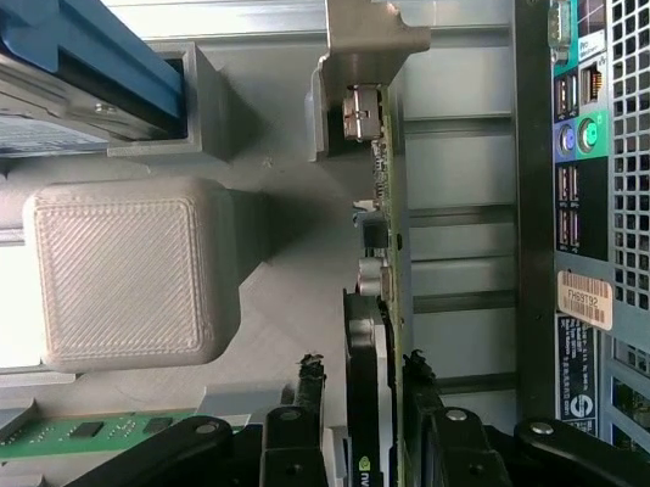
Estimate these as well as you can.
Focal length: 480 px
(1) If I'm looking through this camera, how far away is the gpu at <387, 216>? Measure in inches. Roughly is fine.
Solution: 5 inches
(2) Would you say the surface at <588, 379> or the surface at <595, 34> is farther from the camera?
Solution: the surface at <588, 379>
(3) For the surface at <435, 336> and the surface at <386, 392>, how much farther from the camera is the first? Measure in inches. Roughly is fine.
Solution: 3 inches
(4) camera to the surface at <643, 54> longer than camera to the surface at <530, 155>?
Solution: nope
